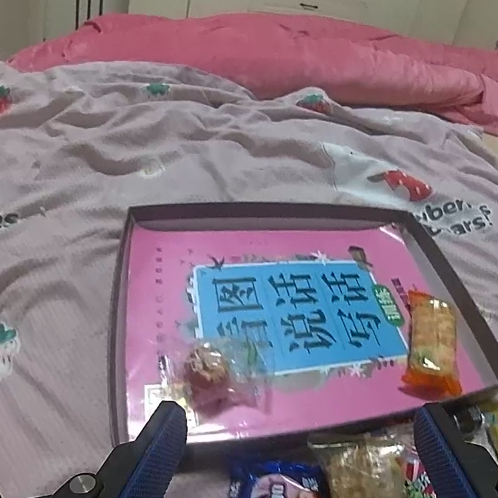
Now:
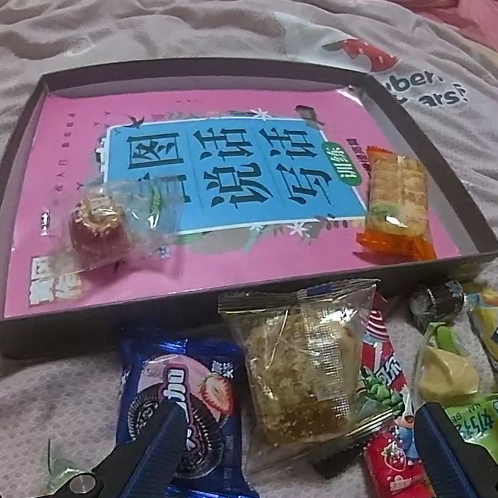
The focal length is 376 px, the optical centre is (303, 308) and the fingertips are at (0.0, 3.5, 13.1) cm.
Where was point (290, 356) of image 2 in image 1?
[359, 478]
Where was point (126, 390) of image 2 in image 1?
out of view
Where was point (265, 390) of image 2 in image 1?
out of view
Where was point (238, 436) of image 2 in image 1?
out of view
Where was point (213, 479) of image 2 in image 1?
out of view
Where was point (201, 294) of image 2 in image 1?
[294, 433]
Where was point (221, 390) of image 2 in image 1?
out of view
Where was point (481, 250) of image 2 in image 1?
out of view
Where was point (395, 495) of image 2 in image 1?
out of view
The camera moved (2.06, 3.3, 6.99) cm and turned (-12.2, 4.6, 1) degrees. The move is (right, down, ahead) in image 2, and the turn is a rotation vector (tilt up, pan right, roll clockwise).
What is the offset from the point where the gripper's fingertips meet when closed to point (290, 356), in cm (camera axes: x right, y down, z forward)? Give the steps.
Match in image 1: (359, 478)
Lens distortion: too large to triangulate
Depth by eye ≈ 13.6 cm
Right of the camera = (x - centre x) * depth / focal length = (290 - 303) * 13.6 / 376 = -0.5 cm
Down from the camera = (y - centre y) * depth / focal length = (356 - 308) * 13.6 / 376 = 1.7 cm
Offset = (right, down, depth) - fingertips = (-0.5, 1.7, 13.6) - (0.0, 3.5, 13.1) = (-0.5, -1.8, 0.5) cm
Would the fingertips close on that exact spot? maybe
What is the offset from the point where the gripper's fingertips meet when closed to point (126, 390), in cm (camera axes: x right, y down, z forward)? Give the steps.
Match in image 1: out of view, so can't triangulate
Depth by eye ≈ 13.6 cm
Right of the camera ≈ -7.1 cm
Down from the camera ≈ 3.3 cm
Offset = (right, down, depth) - fingertips = (-7.1, 3.3, 13.6) - (0.0, 3.5, 13.1) = (-7.1, -0.2, 0.5) cm
Would the fingertips close on that exact spot? no
